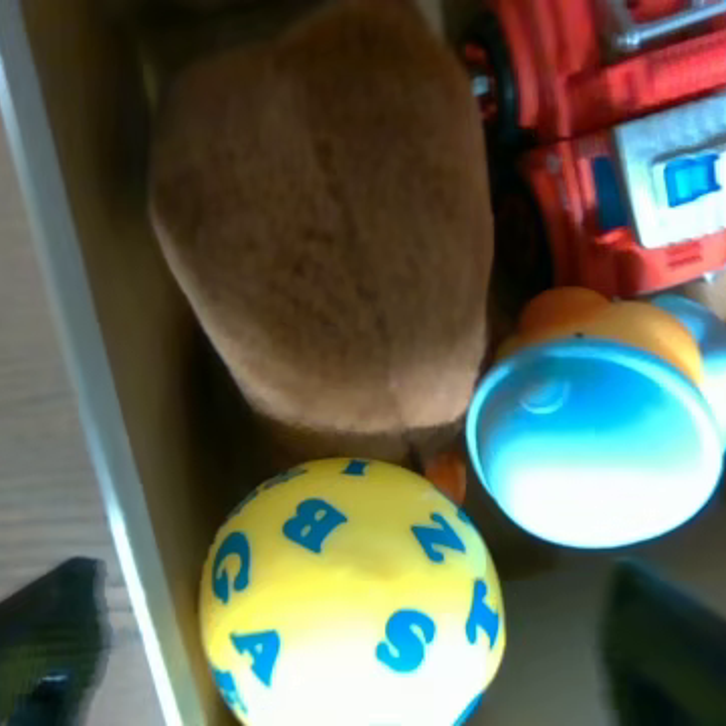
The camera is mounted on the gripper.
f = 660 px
1. My hand camera: how far up or down to the brown plush at (325,224) from my aim?
Go 0.042 m up.
2. How far is the yellow ball at (351,595) from where the fingertips are?
Around 0.023 m, I'd say.
